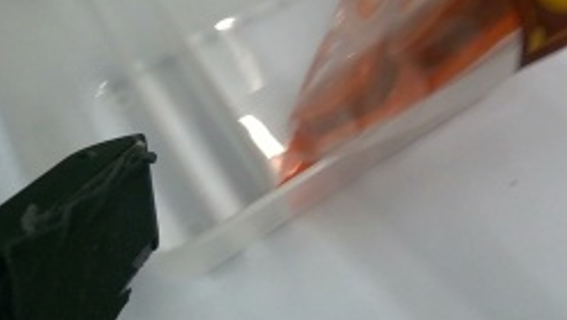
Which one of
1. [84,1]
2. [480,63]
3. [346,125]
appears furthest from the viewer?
[84,1]

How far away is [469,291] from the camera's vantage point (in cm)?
21.4

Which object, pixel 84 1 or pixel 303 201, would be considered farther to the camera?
pixel 84 1

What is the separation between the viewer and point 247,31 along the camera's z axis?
0.30 meters

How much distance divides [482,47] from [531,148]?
127 mm

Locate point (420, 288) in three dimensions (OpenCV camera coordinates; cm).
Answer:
(6.0, 5.6, 21.8)

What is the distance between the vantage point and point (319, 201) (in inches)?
9.48

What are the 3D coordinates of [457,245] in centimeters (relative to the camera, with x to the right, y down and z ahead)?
(8.0, 3.9, 22.4)

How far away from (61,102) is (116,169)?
22.9 centimetres

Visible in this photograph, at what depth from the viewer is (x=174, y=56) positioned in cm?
29.4

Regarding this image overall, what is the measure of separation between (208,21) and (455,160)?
161 millimetres

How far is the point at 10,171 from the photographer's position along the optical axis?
271 mm

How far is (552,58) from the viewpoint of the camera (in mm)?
265

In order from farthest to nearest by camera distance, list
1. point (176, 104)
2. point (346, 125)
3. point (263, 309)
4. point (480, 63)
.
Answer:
point (176, 104) > point (263, 309) > point (346, 125) > point (480, 63)

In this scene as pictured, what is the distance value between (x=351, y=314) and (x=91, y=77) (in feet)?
0.60

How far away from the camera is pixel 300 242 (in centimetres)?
23.4

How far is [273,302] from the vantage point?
0.734 feet

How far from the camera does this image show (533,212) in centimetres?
22.6

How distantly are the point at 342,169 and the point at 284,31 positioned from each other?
0.11 m

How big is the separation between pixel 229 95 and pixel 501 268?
0.538 feet

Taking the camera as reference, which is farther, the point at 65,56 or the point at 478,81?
the point at 65,56

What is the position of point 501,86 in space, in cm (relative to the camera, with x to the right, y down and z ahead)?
(12.0, -4.0, 26.0)
